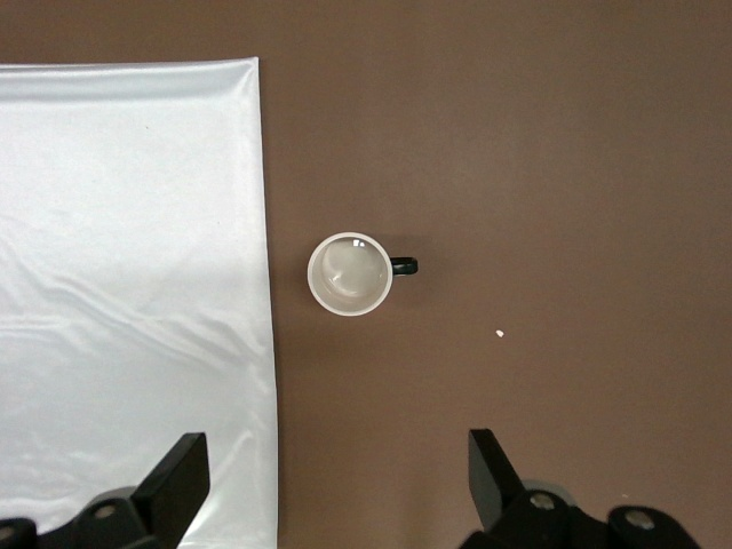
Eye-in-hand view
Operator: How far is the spot at x=55, y=37 from where the picture was taken (inches)? Return JSON.
Robot: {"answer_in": 21.7}
Operator: depth of the spot at x=89, y=216
(in inches) Return JSON.
Robot: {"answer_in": 22.9}
Operator: camera to the spot at x=642, y=220 distance pls
(in inches) Return JSON.
Robot: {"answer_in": 22.1}
Operator: Next, the distance between the spot at x=647, y=237 and the spot at x=418, y=410. (in inches) Return JSON.
Robot: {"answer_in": 14.8}
